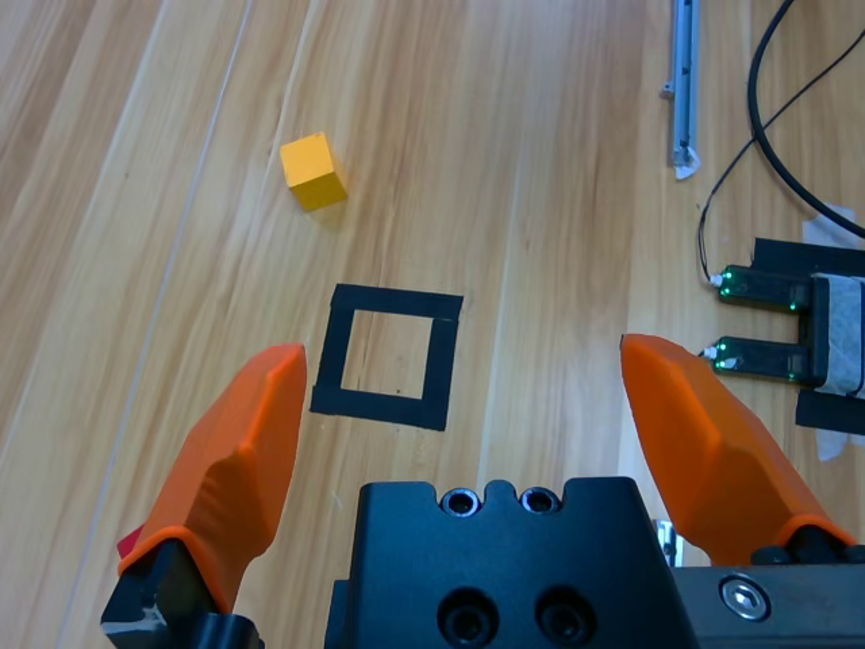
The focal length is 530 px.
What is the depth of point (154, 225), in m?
0.47
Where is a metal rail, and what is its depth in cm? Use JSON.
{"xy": [685, 84], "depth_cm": 40.9}
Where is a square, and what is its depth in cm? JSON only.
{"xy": [392, 303], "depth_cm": 41.0}
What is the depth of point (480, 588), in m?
0.07
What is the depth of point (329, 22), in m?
0.50
